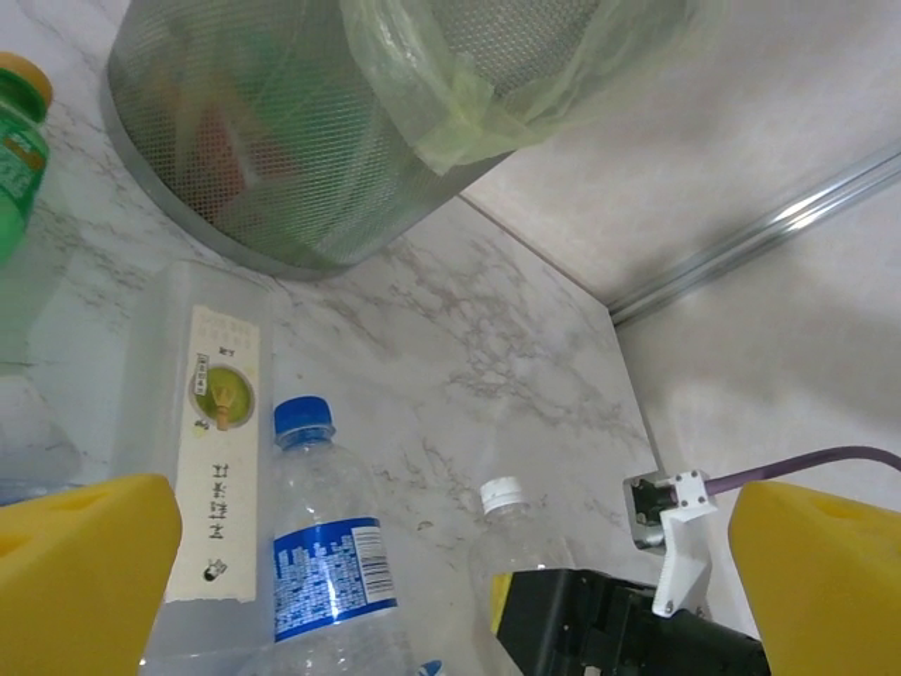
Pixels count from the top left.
Q1. If the picture were reflected across its vertical centre line, is the blue label at <332, 576> then to the right or left of the green bottle at <26, 92>?
A1. Left

Q2. Cropping in from just one edge, from which edge, top or bottom, would the green bottle at <26, 92> survive longer than the blue label at <332, 576>?
A2. Bottom

Q3. From the camera's spot, on which side of the green bottle at <26, 92> should I tell someone to look for the blue label at <332, 576>, right or left?
A3. Right

